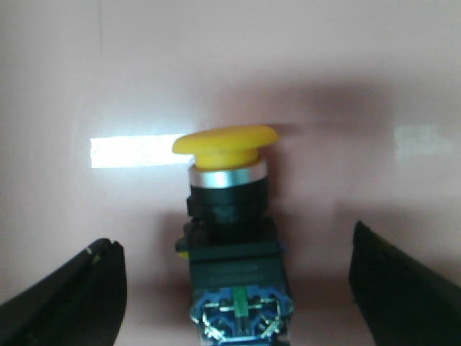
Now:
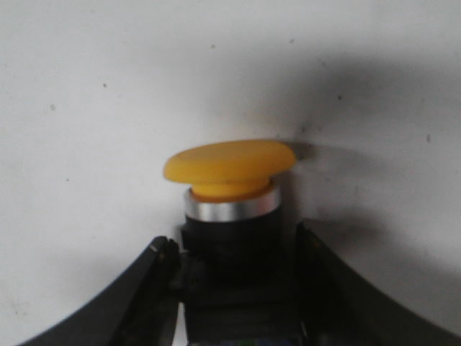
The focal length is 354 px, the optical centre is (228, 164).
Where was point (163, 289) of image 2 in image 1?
on the gripper
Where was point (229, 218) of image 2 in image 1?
moved
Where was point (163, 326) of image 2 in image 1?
on the gripper
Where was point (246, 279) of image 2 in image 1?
moved
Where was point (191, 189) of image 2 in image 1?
moved
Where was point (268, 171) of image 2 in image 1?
moved
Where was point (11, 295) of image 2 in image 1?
out of view
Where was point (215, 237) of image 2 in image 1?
moved
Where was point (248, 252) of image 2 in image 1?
moved
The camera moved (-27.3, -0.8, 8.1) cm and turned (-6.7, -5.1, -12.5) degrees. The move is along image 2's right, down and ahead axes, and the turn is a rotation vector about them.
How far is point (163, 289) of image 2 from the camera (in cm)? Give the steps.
Match in image 1: it moves with the camera, so can't triangulate
Depth: about 8.2 cm
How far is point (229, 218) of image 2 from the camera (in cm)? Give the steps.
Match in image 1: it moved, so can't triangulate
Depth: about 9.4 cm
